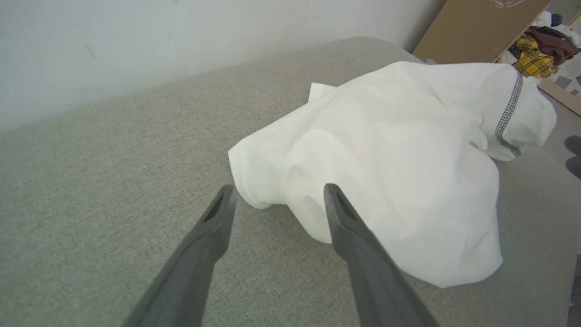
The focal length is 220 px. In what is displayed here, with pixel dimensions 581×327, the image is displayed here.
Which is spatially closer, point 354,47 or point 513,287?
point 513,287

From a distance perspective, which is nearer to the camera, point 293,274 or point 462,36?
point 293,274

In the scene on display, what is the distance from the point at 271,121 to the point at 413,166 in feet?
0.479

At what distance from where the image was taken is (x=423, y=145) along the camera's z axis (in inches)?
6.64

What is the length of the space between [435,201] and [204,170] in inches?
6.75

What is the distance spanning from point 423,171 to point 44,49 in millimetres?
413

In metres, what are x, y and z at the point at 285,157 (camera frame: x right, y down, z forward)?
(-0.002, -0.001, 0.143)

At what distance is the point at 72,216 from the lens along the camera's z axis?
148 mm

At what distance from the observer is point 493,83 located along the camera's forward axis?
22.4 cm

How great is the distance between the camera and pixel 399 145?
167 mm

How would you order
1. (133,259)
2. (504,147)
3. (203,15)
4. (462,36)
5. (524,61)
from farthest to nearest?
(524,61) > (462,36) > (203,15) > (504,147) > (133,259)

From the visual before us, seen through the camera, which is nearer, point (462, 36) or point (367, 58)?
point (367, 58)

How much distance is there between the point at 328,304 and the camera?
14.7cm

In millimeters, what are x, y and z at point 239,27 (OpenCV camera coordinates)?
(-82, -223, 374)

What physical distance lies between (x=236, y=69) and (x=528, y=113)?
0.337 metres

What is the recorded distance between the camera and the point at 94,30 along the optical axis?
262 millimetres

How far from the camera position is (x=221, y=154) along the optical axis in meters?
0.204

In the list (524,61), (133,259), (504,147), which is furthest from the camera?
(524,61)

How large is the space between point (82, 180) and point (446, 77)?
0.354 m

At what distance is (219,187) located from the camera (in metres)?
0.181

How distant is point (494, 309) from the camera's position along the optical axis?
0.179 meters

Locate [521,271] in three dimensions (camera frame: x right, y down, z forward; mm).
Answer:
(231, 111, 207)

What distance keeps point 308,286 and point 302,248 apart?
0.083ft
